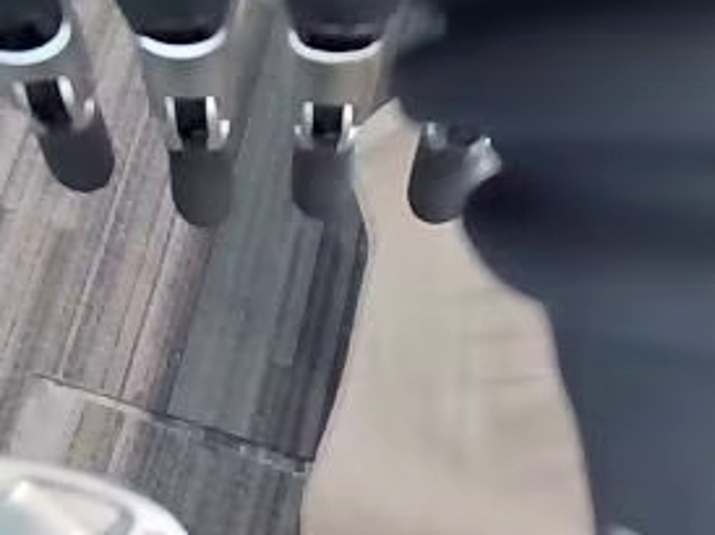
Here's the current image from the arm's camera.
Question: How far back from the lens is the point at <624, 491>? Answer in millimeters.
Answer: 66

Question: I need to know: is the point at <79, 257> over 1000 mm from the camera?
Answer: No

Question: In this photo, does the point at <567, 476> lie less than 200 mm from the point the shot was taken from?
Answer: No

